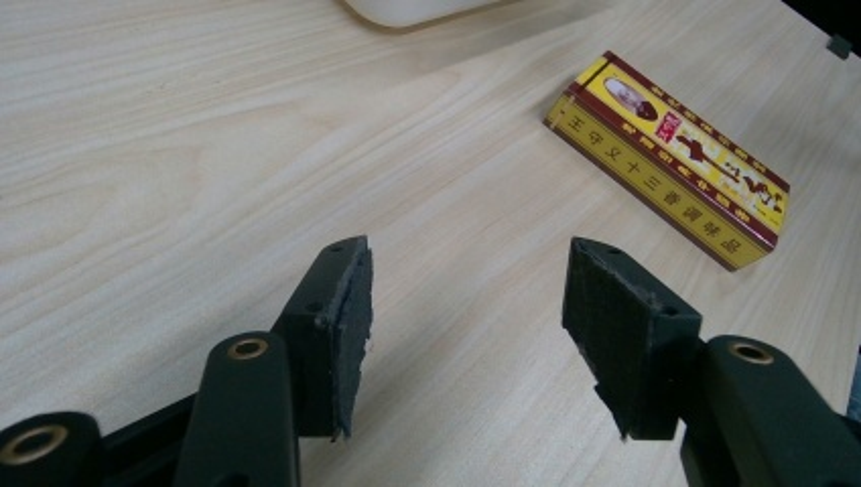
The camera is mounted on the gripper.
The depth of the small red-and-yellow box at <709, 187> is 20.3 centimetres.
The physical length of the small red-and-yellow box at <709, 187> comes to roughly 11.8 centimetres.
